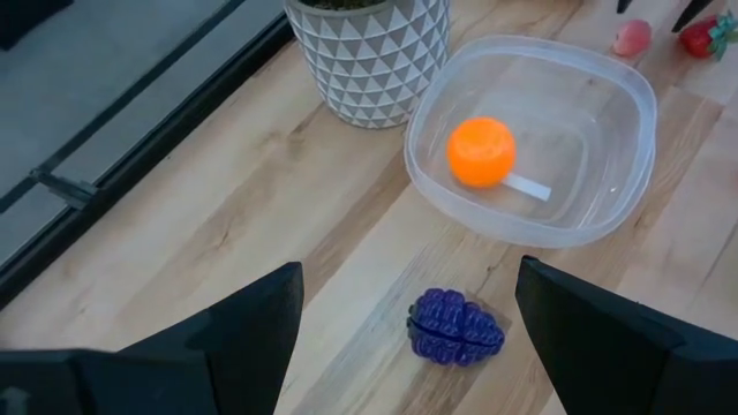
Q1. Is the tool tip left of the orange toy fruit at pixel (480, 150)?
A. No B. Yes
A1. B

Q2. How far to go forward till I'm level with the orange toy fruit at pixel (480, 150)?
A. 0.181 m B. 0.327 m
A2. A

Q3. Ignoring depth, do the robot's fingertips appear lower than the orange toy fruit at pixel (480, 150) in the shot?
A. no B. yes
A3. B

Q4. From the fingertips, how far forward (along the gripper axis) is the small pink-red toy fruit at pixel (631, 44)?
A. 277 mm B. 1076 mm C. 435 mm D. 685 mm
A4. A

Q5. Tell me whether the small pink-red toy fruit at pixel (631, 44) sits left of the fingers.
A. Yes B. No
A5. B

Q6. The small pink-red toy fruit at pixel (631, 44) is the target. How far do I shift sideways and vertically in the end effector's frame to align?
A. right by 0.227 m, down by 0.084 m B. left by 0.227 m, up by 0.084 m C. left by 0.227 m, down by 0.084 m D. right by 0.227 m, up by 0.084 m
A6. D

